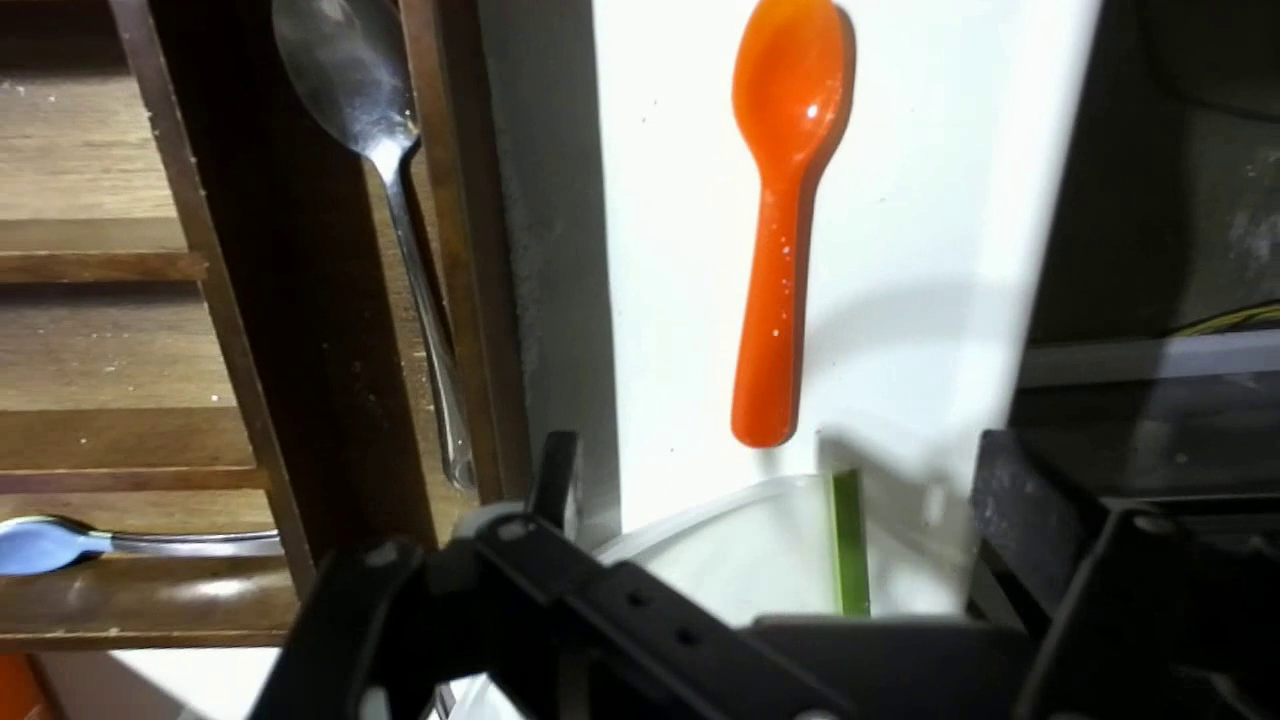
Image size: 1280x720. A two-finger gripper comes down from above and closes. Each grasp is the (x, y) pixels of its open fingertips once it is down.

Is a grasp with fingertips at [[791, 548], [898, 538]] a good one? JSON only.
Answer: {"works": true}

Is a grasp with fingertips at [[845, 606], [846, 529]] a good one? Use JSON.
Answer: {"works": false, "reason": "finger_hits_object"}

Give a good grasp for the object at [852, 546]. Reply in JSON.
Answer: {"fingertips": [[788, 553], [902, 539]]}

